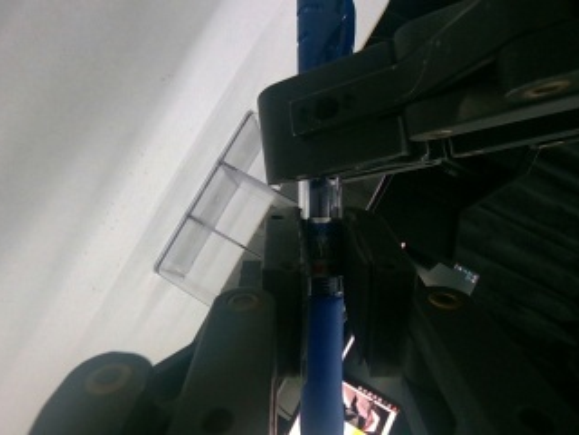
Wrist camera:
Prompt: Does the surface at (x=160, y=327) fall at a range of less than 7in from the camera?
Response: no

Prompt: What's the distance between the surface at (x=160, y=327) and the surface at (x=531, y=274), in inches? Round it. Answer in a sentence.
Response: My estimate is 134in.

Prompt: How much farther into the scene does the surface at (x=531, y=274) lie than the surface at (x=13, y=129), in inches? Round it. Tell me briefly.
Response: 116in, approximately.

Prompt: How far does the camera sit from the surface at (x=408, y=156), in inches? Round it. Tell me briefly.
Response: 3in or so.

